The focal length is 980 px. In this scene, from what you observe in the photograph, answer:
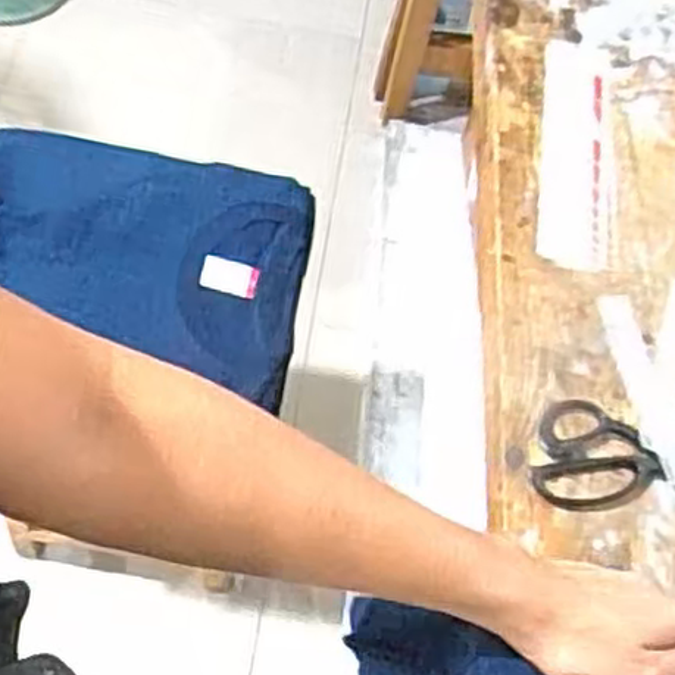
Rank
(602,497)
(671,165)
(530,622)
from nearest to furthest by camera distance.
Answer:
1. (530,622)
2. (602,497)
3. (671,165)

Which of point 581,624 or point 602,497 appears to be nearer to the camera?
point 581,624

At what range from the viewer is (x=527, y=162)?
2.755 ft

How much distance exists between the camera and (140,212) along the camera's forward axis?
0.982m

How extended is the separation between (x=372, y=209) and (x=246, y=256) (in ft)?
2.192

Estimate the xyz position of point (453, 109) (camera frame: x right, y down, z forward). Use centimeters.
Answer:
(19.6, -38.5, 172.7)

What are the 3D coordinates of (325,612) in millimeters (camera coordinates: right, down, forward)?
(-16, 383, 1346)

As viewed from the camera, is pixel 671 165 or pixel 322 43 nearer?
pixel 671 165

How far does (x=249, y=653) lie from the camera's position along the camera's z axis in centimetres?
132.8

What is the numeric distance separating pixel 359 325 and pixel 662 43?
2.387ft

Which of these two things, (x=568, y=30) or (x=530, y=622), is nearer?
(x=530, y=622)

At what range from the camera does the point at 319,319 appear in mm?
1585

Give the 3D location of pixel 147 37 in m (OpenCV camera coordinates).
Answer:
(-0.342, -0.536, 1.810)

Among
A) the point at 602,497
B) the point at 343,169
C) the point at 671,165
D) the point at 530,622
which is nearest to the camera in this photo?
the point at 530,622

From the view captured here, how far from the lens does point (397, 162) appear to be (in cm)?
163.1

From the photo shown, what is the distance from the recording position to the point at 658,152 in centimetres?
85.4

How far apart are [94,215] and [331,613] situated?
2.182 ft

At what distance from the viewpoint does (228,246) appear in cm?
98.3

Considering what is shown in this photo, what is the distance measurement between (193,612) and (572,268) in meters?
0.807

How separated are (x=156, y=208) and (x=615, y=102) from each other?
0.438m

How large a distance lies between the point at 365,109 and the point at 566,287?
39.96 inches

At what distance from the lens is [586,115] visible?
2.860 feet

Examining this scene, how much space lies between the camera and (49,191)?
3.206 feet
